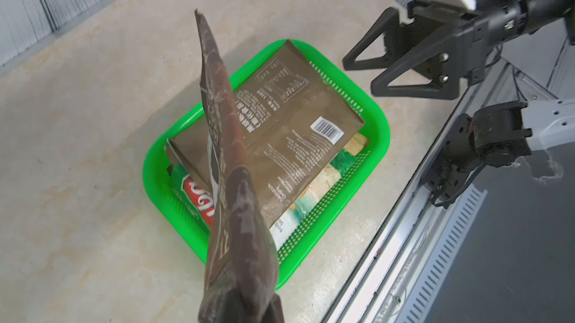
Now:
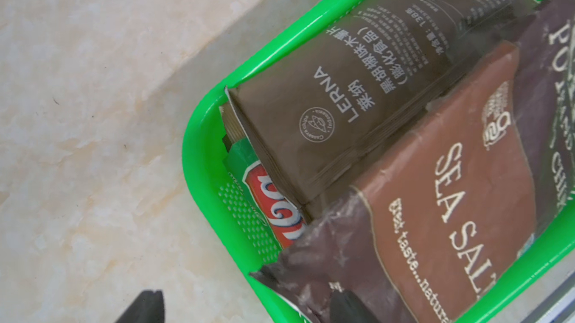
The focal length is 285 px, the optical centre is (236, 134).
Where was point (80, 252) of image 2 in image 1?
[60, 270]
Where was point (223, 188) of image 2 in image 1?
[169, 196]
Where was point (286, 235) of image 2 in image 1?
[208, 214]
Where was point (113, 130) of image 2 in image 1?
[86, 177]
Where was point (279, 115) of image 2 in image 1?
[197, 147]
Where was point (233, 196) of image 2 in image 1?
[175, 201]
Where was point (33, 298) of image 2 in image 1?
[19, 315]
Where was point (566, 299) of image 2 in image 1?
[376, 243]
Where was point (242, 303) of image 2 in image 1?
[186, 285]
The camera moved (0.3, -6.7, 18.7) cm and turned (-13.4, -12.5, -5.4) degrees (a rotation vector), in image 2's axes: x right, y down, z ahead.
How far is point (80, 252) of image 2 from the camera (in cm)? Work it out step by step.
Same point in image 1: (60, 270)
Lens distortion: small, but non-square pixels can throw off triangulation
Estimated depth ~ 33.0 cm
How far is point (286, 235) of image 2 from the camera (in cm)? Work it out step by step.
Same point in image 1: (208, 214)
Lens distortion: small, but non-square pixels can throw off triangulation
Estimated depth ~ 22.4 cm
